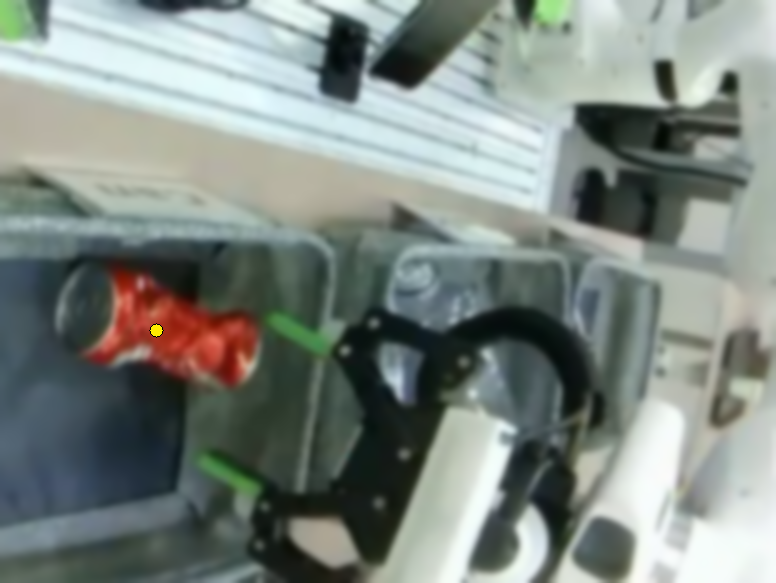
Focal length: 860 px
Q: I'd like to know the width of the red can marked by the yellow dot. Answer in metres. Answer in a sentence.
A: The true width of the red can marked by the yellow dot is 0.05m.
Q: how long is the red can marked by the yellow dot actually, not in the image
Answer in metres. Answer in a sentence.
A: From one end to the other, the red can marked by the yellow dot is roughly 0.12m.
